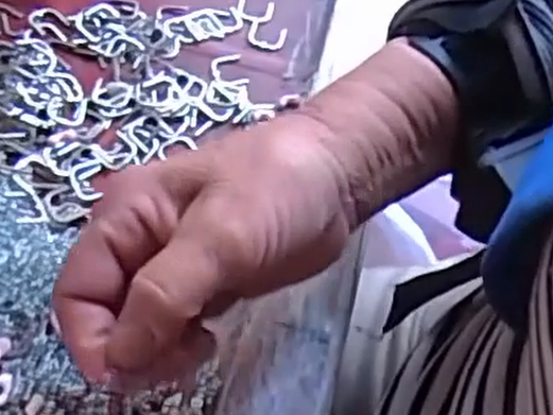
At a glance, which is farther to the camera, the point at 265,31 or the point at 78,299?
the point at 265,31

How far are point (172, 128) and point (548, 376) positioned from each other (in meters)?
0.225

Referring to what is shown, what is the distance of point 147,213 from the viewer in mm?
254

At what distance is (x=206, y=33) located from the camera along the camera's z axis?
0.424 metres

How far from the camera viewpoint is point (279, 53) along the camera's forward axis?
426 millimetres

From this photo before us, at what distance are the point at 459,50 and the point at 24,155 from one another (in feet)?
0.643

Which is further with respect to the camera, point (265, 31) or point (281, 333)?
point (265, 31)

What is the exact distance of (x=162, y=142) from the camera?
0.385m

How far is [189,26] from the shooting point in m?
0.425

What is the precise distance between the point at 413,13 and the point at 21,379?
20.6 centimetres

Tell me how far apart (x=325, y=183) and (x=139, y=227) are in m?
0.061

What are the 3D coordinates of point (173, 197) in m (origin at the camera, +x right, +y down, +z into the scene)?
(-0.033, -0.003, 0.256)

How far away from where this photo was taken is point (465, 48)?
0.967ft

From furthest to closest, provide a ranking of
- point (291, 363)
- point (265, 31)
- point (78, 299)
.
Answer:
point (265, 31) > point (291, 363) > point (78, 299)

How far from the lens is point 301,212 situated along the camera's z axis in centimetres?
25.7

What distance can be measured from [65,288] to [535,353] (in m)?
0.135

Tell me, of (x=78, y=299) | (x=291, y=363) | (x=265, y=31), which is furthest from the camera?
(x=265, y=31)

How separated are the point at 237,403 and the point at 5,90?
18.0cm

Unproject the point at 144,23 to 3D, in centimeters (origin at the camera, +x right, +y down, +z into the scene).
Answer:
(-6.9, -9.6, 41.8)

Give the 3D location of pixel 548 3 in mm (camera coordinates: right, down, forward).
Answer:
(100, -76, 306)

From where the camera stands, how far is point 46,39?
0.402m

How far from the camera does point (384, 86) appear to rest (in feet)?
0.943
